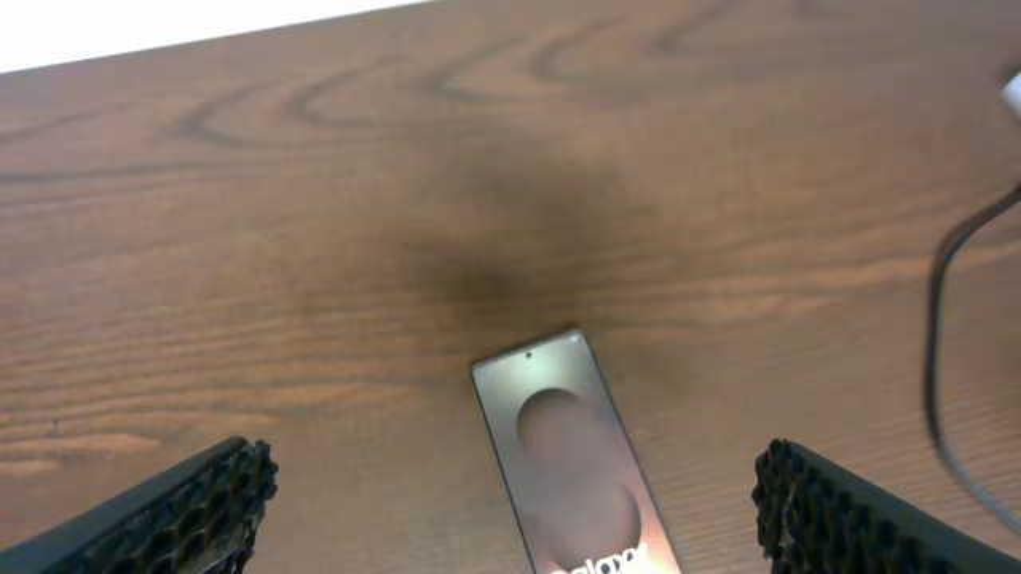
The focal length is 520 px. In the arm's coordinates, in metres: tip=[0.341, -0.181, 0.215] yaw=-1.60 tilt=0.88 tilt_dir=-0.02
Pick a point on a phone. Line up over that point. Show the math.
Phone: at (594, 533)
Where the gripper would land: (515, 506)
Gap right in the picture ≈ 0.043 m
Gap up in the picture ≈ -0.014 m
Picture right, in the arm's axes = (cos(yaw), sin(yaw)) = (cos(-1.60), sin(-1.60)) = (-0.029, -1.000)
Picture up, in the arm's axes = (-sin(yaw), cos(yaw)) = (1.000, -0.029)
Move = gap right * picture right + gap up * picture up = 0.043 * (-0.029, -1.000) + (-0.014) * (1.000, -0.029) = (-0.015, -0.043) m
Goal = tip + move = (0.341, -0.181) + (-0.015, -0.043) = (0.326, -0.224) m
Distance to move = sqrt((-0.015)^2 + (-0.043)^2) = 0.046 m
Already lined up (within 0.02 m)? 0.046 >= 0.02, so no
